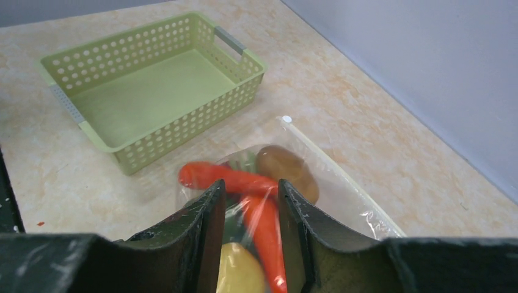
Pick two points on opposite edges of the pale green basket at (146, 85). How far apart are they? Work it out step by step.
True size ≈ 21.7 cm
Edge pixels: (129, 30), (193, 136)
Size in the image = √((193 - 129)² + (136 - 30)²) = 124 px
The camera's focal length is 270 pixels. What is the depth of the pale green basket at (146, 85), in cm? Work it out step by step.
Distance from the camera = focal length · true size / size in the image = 270 · 21.7 / 124 = 47.2 cm
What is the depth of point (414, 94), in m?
0.60
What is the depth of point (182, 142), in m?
0.43
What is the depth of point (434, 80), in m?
0.56
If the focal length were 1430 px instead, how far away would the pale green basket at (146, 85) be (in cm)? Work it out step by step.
Distance from the camera = focal length · true size / size in the image = 1430 · 21.7 / 124 = 250.2 cm
